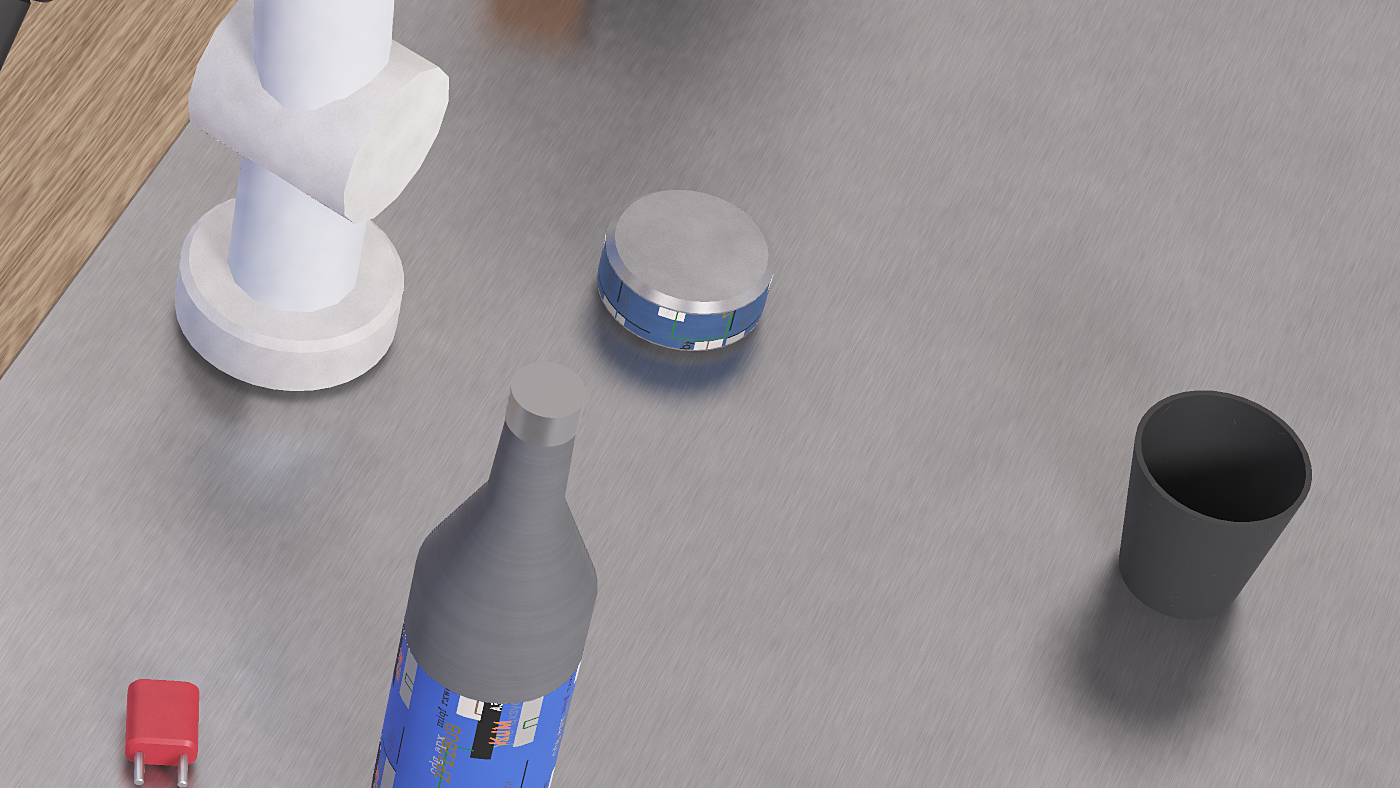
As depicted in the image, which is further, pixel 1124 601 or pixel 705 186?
pixel 705 186

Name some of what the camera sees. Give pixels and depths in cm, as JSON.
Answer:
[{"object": "plug", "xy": [162, 726], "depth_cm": 198.1}, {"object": "can", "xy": [685, 270], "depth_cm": 220.6}]

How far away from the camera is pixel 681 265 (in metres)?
2.208

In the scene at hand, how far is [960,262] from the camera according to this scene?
2.295m

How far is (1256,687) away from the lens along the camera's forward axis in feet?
7.001

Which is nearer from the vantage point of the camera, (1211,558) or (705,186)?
(1211,558)

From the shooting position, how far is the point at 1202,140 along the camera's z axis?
239.0 cm

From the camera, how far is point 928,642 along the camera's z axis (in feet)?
6.945

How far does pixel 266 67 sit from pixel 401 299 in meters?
0.180

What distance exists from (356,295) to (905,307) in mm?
290

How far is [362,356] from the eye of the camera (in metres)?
2.153

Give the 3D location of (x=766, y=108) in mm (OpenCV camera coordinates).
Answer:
(35, -149, 2347)

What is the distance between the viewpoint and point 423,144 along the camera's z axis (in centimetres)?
209.9

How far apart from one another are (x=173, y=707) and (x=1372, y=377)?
0.666 meters

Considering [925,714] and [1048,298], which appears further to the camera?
[1048,298]

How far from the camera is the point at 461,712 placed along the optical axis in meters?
1.859

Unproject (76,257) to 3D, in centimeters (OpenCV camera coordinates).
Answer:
(-45.9, -10.0, 330.7)

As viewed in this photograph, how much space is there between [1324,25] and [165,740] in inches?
33.08
